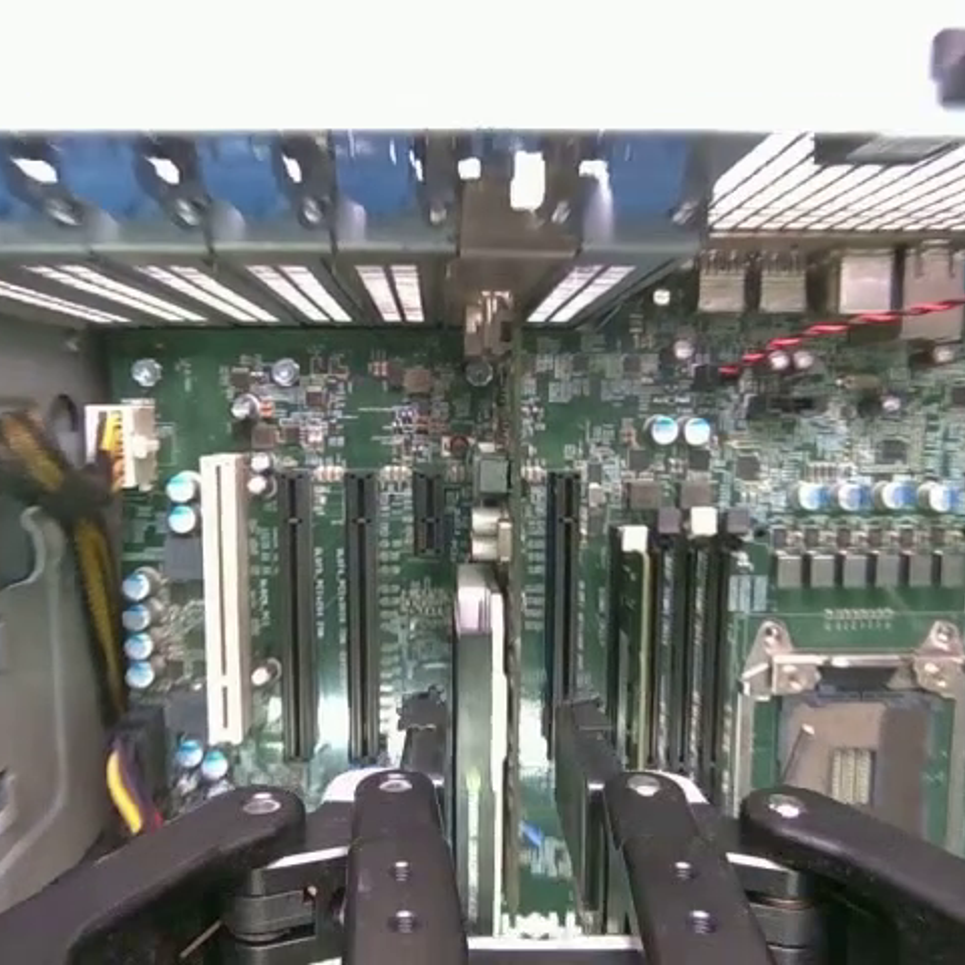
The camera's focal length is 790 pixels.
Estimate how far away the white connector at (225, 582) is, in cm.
23.7
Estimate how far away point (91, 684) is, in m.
0.236
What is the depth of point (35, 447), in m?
0.173
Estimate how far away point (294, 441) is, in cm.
24.0
